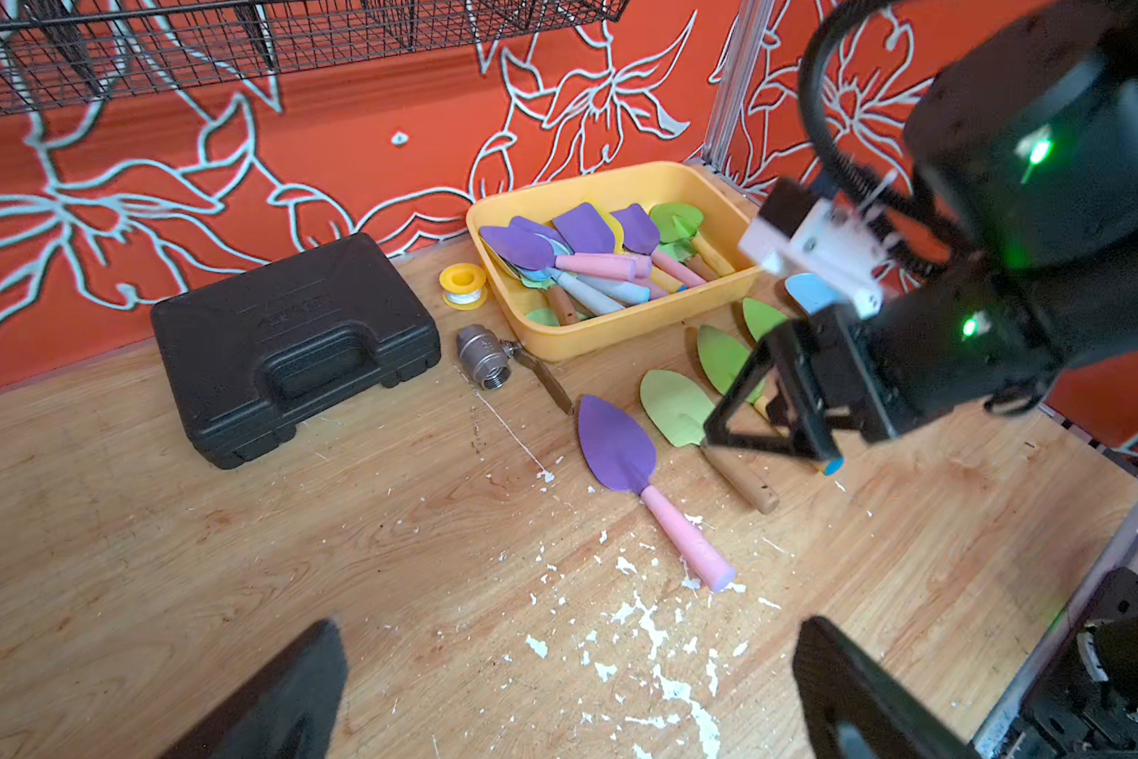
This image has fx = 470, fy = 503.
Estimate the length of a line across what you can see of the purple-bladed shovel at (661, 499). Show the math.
Physical span ≈ 20.8 cm
Edge pixels: (578, 409), (734, 577)
Span in the image = sqrt((734 - 578)^2 + (577 - 409)^2) = 229 px
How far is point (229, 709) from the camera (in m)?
0.072
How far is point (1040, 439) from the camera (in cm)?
52.6
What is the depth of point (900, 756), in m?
0.063
